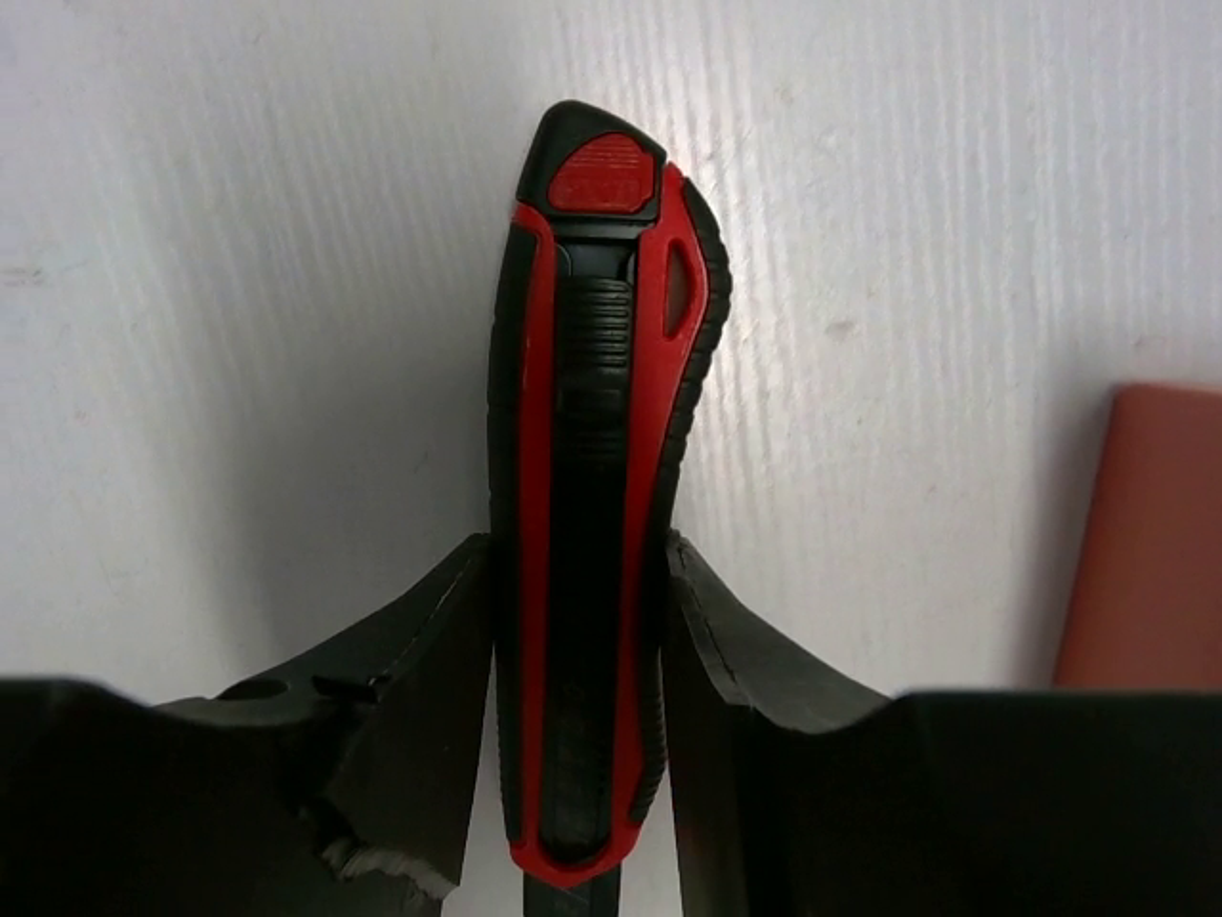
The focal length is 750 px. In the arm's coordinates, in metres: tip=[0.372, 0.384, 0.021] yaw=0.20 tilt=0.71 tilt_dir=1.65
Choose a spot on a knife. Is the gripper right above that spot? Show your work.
Knife: at (583, 574)
Spot straight below the gripper: (579, 553)
Offset right in the picture: about -0.001 m
Offset up in the picture: about 0.002 m
Picture right, in the arm's axes = (cos(yaw), sin(yaw)) = (cos(0.20), sin(0.20)) = (0.980, 0.199)
Picture up, in the arm's axes = (-sin(yaw), cos(yaw)) = (-0.199, 0.980)
Move = offset right * picture right + offset up * picture up = -0.001 * (0.980, 0.199) + 0.002 * (-0.199, 0.980) = (-0.001, 0.002) m
New position = tip + move = (0.372, 0.384) + (-0.001, 0.002) = (0.371, 0.386) m
Distance to move = sqrt((-0.001)^2 + 0.002^2) = 0.002 m
Lined up (within 0.02 m)? 0.002 < 0.02, so yes
